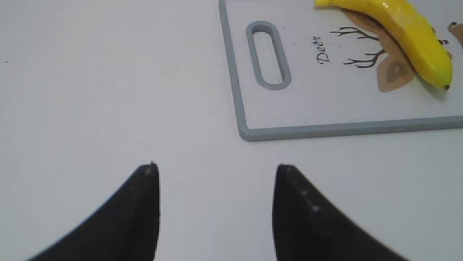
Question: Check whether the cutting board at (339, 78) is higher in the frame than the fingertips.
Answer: Yes

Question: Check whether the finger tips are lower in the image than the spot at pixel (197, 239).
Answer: No

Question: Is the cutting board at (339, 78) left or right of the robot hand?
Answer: Right

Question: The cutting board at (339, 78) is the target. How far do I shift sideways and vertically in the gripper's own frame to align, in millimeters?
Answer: Right by 141 mm, down by 69 mm

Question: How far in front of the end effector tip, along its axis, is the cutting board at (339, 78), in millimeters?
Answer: 316 mm

